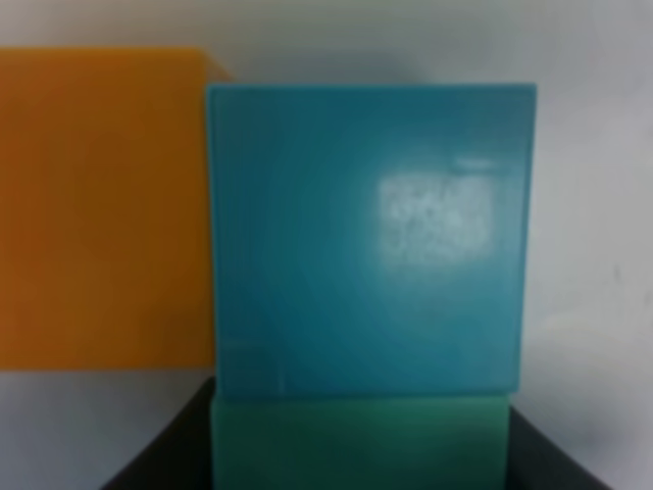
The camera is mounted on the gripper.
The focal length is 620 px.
Operator: To check whether a tray fits between them, you run a ruler from the orange cube seen at (101, 208) toward the green cube seen at (359, 440). Which way in the picture does it point, right or left?
Robot: Right.
Operator: Placing cropped thumbnails of the orange cube seen at (101, 208) and the blue cube seen at (370, 240) side by side in their original left-to-right order, which would be at the left end, the blue cube seen at (370, 240) or the orange cube seen at (101, 208)?
Robot: The orange cube.
Operator: If a horizontal line swept up the image from its bottom edge, which would it touch first, the green cube seen at (359, 440) or the orange cube seen at (101, 208)?
Robot: The green cube.
